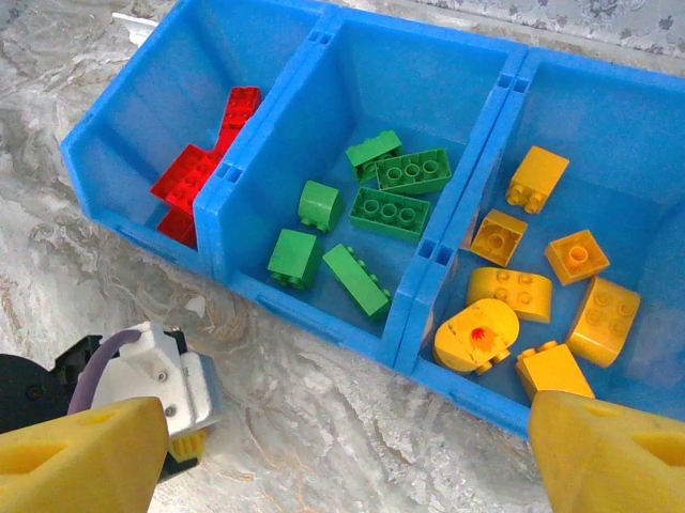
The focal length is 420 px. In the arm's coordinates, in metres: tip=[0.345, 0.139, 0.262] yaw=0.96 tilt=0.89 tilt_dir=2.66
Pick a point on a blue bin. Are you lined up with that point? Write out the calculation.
Blue bin: at (607, 117)
Where the gripper would land if lowered straight down: (397, 441)
Gap right in the picture ~ 0.167 m
Gap up in the picture ~ 0.207 m
Picture right, in the arm's axes = (cos(yaw), sin(yaw)) = (cos(0.96), sin(0.96)) = (0.574, 0.819)
Picture up, in the arm's axes = (-sin(yaw), cos(yaw)) = (-0.819, 0.574)
Move = gap right * picture right + gap up * picture up = 0.167 * (0.574, 0.819) + 0.207 * (-0.819, 0.574) = (-0.074, 0.256) m
Goal = tip + move = (0.345, 0.139) + (-0.074, 0.256) = (0.271, 0.395) m
Length of the move = sqrt((-0.074)**2 + 0.256**2) = 0.266 m
Lined up (within 0.02 m)? 0.266 >= 0.02, so no
